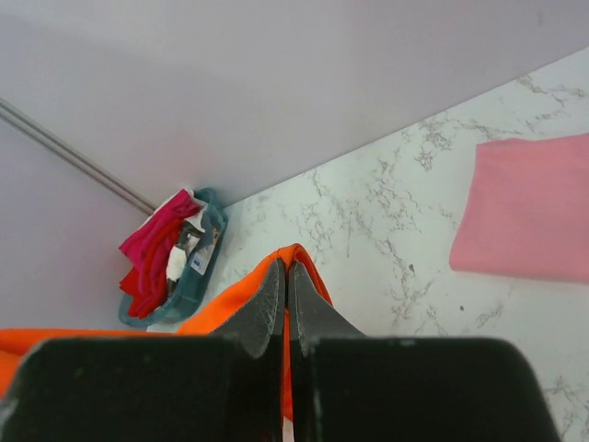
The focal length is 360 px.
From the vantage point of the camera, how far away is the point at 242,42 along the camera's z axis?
62.3 centimetres

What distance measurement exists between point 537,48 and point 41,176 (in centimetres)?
104.4

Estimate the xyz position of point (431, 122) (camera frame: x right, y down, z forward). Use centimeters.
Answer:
(25.8, -18.5, 66.7)

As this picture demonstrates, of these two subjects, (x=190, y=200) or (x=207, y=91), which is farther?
(x=190, y=200)

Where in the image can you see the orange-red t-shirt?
(231, 299)

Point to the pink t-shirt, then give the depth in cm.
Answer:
(534,207), 43.5 cm

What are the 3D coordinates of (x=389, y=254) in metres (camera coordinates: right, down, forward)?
(0.151, 0.051, 0.560)

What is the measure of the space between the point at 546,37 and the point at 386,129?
28.4 cm

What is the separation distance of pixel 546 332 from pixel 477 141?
320 millimetres

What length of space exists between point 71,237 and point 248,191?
44.8 cm

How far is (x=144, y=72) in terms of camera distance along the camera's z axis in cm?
70.0

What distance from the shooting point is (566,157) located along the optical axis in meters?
0.436

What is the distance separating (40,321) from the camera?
77.2cm

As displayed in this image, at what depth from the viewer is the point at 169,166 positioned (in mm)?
911

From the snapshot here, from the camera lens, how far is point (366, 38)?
58.4cm

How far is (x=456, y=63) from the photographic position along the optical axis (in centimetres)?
59.2

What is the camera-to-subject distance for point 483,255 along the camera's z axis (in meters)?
0.440

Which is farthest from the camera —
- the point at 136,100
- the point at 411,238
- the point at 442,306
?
the point at 136,100
